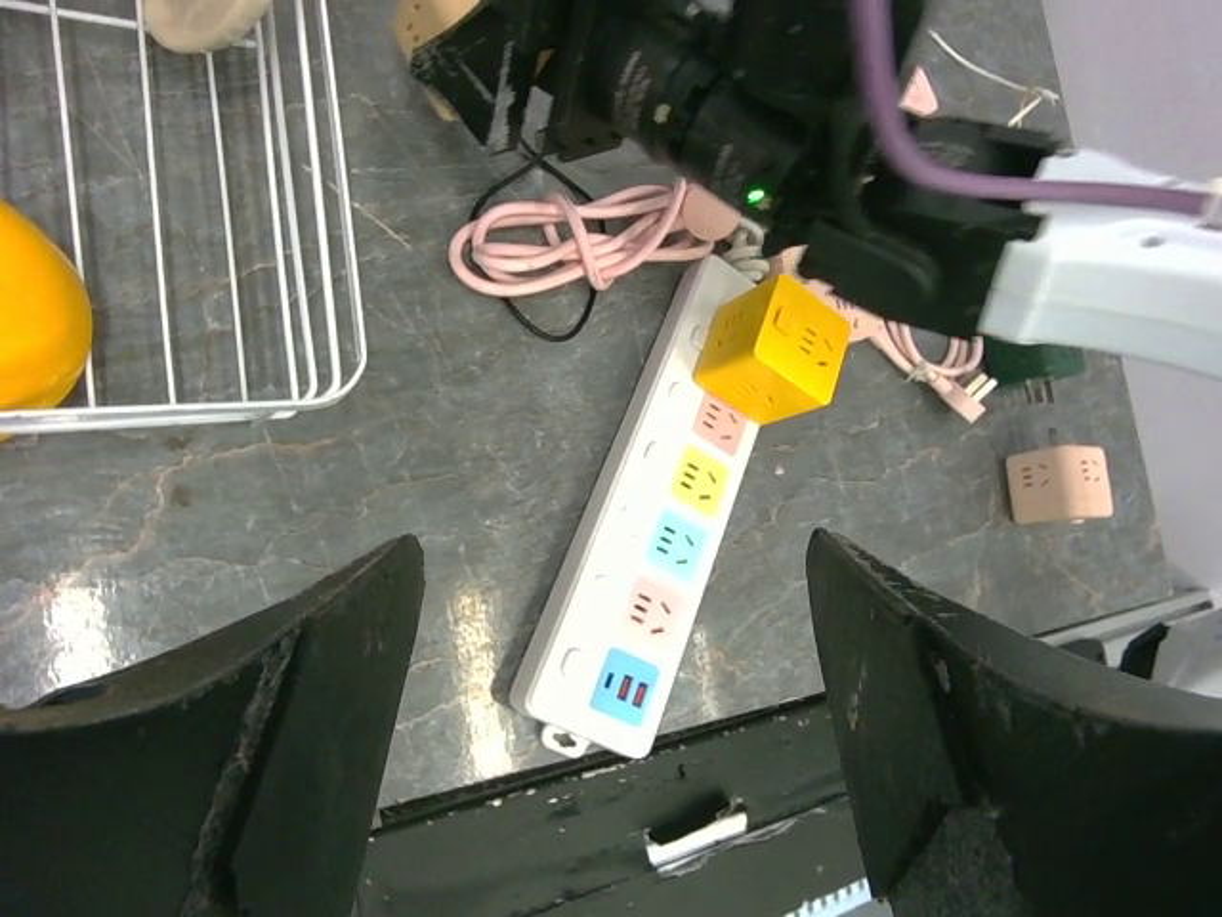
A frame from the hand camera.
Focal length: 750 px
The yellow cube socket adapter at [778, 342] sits 41.0 centimetres from the camera.
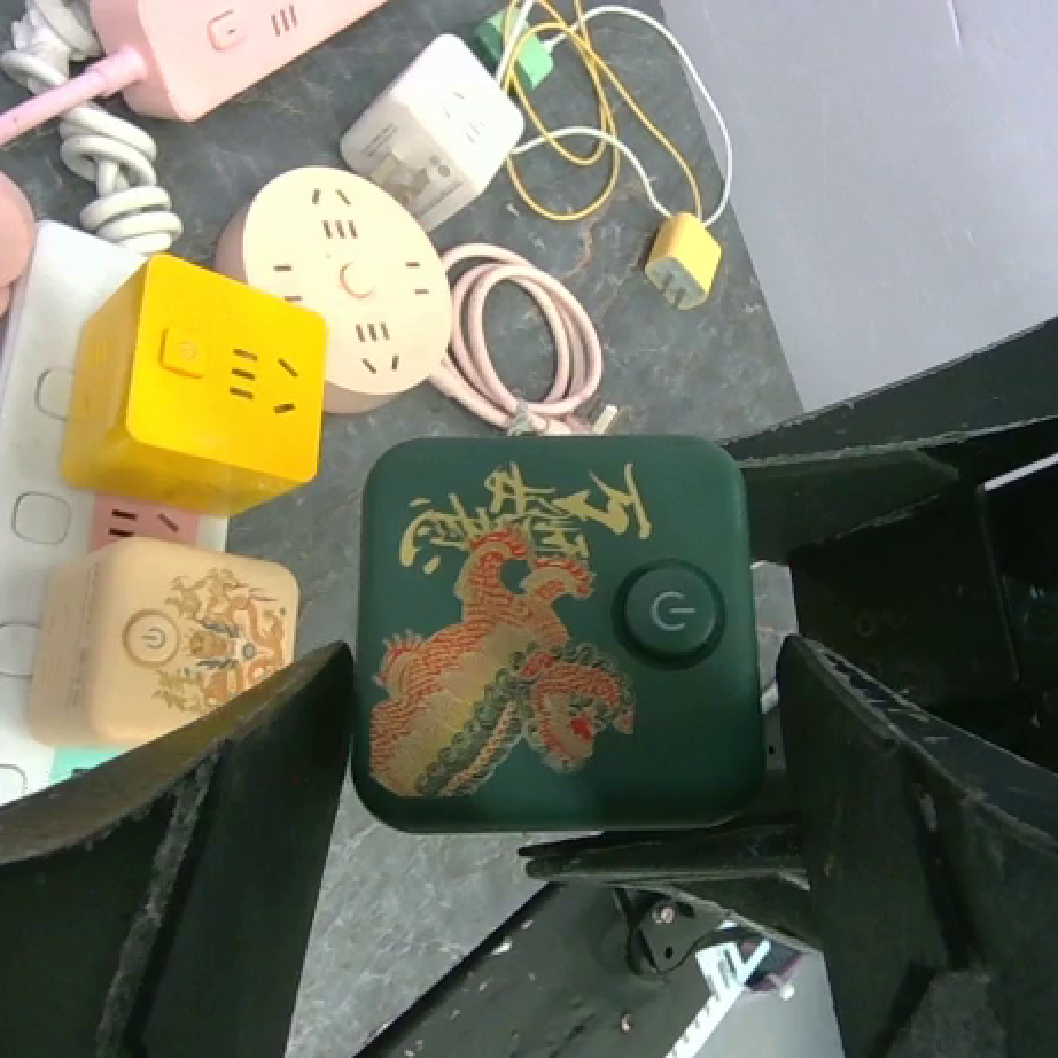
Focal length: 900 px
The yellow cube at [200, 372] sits 26.0 centimetres from the camera.
